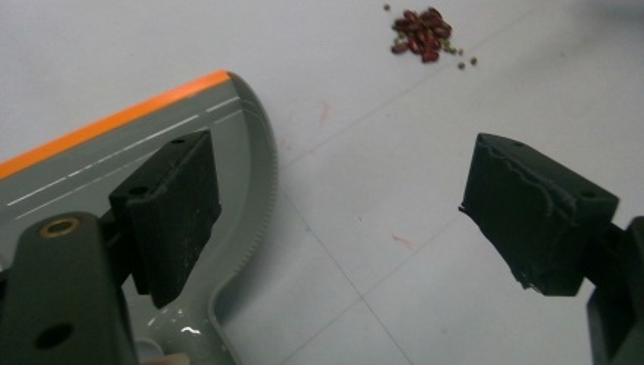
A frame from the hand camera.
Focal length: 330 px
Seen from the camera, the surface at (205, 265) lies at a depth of 0.186 metres.
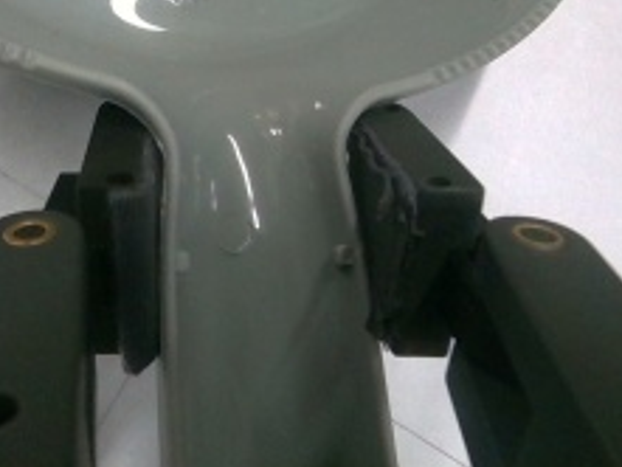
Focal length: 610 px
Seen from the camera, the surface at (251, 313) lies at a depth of 0.087 metres.
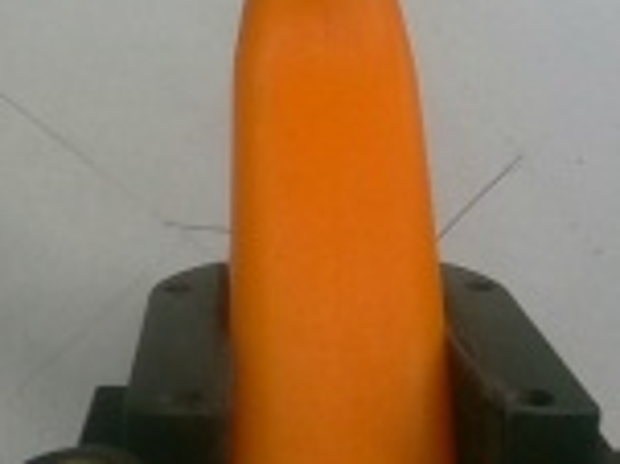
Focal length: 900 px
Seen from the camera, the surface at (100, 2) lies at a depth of 0.270 metres.
